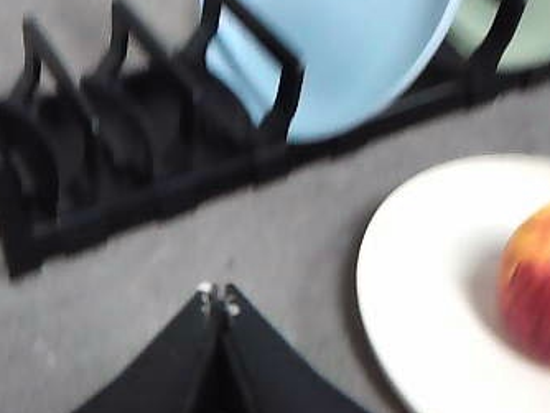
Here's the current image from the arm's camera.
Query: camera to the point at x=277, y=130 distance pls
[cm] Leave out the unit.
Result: 43.3
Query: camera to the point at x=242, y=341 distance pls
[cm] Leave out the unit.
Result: 10.7
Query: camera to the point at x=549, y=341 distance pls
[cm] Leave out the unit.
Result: 34.9
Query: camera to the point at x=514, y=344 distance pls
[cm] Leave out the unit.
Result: 38.1
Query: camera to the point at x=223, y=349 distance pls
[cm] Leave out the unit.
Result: 10.9
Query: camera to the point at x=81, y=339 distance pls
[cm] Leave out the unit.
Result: 36.1
